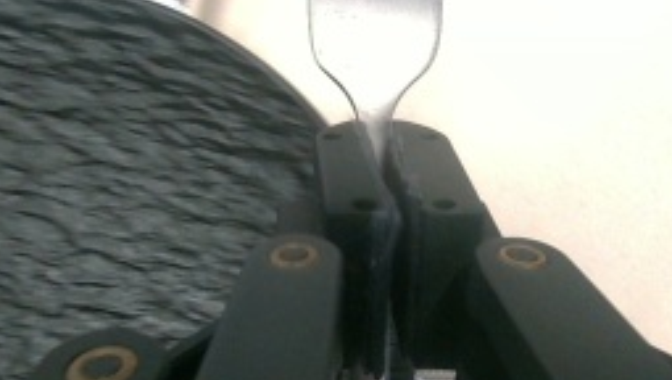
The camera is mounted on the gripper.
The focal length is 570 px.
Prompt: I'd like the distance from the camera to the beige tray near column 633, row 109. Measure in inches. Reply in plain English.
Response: In this image, the depth of the beige tray near column 633, row 109 is roughly 7.5 in.

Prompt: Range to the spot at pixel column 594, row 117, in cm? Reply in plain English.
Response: The camera sees the spot at pixel column 594, row 117 at a depth of 18.9 cm.

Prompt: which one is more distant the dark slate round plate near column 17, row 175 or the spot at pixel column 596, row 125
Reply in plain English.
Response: Of the pair the dark slate round plate near column 17, row 175 and the spot at pixel column 596, row 125, the one farther out is the spot at pixel column 596, row 125.

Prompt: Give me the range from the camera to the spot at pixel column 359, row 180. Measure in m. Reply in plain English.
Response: From the lens, the spot at pixel column 359, row 180 is about 0.096 m away.

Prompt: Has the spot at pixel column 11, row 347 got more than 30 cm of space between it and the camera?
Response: no

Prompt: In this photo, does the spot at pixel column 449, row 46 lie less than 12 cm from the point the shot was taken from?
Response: no

